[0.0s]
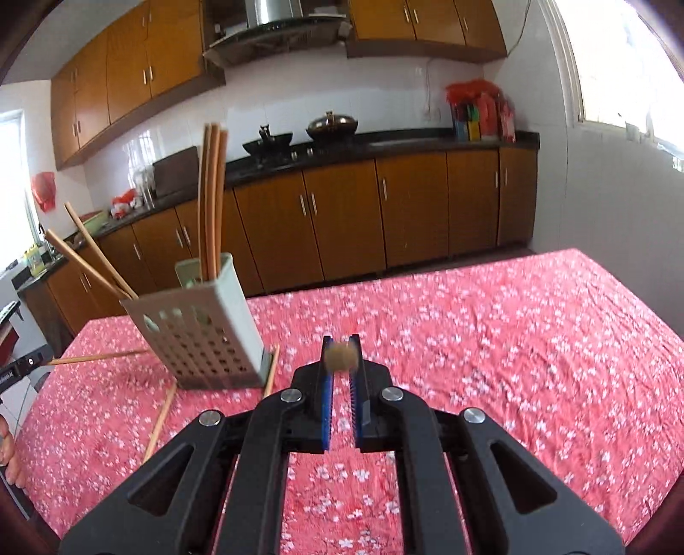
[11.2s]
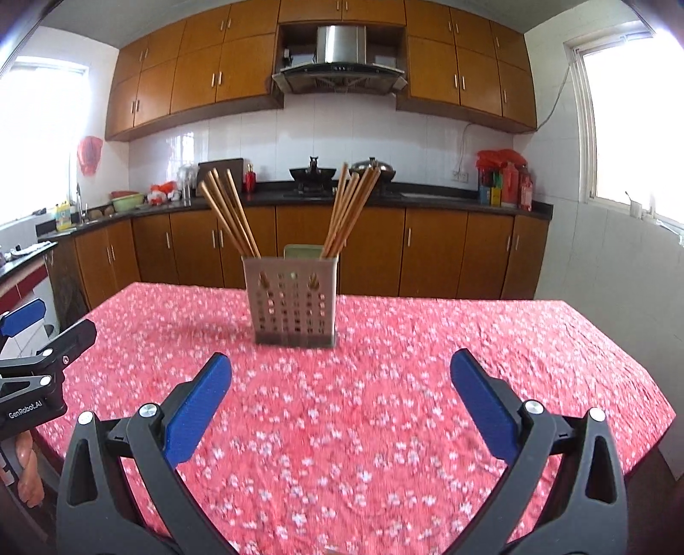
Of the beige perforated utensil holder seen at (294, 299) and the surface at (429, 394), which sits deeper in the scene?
The beige perforated utensil holder seen at (294, 299)
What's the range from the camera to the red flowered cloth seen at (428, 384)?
About 0.33 m
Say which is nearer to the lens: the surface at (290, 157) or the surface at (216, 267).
The surface at (216, 267)
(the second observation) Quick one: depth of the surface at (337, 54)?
About 1.36 m
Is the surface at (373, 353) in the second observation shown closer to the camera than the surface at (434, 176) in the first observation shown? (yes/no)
Yes
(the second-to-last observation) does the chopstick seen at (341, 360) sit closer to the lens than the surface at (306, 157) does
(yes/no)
Yes
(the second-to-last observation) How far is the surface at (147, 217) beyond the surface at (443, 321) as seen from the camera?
About 0.94 m
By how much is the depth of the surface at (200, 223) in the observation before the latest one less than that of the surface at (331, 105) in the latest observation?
1.61 m
